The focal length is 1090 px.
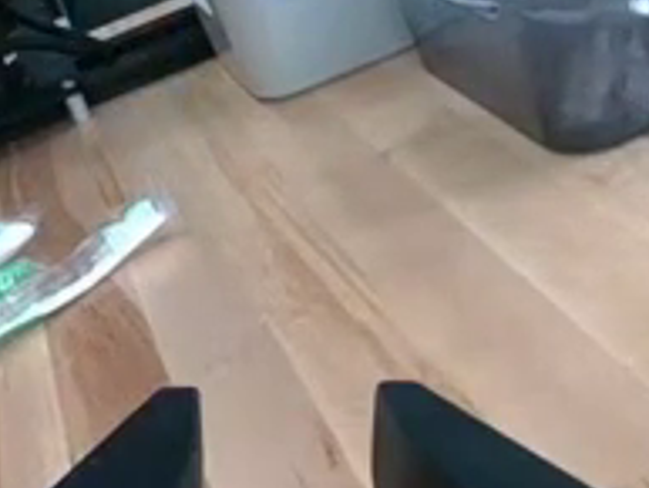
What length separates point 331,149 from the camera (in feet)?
1.825

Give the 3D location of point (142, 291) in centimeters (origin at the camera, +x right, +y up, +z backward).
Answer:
(-8.3, -2.1, -48.5)

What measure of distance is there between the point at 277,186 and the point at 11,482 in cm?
20.7

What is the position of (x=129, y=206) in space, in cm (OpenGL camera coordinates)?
(-10.3, 1.9, -56.4)

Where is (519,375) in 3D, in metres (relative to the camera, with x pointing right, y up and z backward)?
(0.062, -0.043, -0.366)

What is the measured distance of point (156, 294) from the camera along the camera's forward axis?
0.479 metres

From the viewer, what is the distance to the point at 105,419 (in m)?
0.407

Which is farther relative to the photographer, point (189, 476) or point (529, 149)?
point (529, 149)

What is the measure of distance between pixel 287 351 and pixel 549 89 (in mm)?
163

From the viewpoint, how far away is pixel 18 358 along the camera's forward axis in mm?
461

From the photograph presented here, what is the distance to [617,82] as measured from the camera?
0.466m

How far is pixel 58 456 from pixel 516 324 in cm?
17.1

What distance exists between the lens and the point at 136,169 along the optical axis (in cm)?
60.7

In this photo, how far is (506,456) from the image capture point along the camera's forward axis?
3.50 inches

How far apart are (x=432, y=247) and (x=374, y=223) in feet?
0.122

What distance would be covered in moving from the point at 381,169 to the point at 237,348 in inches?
5.41

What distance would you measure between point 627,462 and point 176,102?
1.404ft

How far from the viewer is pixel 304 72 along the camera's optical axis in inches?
24.55

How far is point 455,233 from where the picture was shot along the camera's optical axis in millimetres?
453
